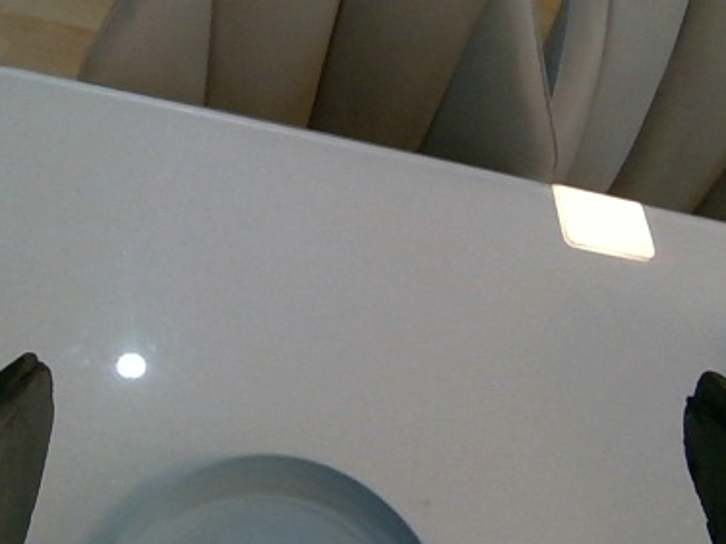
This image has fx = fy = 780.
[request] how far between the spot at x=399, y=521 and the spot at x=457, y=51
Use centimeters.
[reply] Approximately 48.0 centimeters
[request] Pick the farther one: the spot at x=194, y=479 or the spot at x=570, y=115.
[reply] The spot at x=570, y=115
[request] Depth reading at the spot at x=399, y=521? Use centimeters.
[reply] Approximately 47.2 centimeters
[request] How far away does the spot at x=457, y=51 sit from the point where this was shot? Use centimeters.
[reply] Approximately 77.1 centimeters
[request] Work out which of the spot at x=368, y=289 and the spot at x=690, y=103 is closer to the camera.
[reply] The spot at x=368, y=289
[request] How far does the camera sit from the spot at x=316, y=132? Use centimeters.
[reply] Approximately 83.4 centimeters
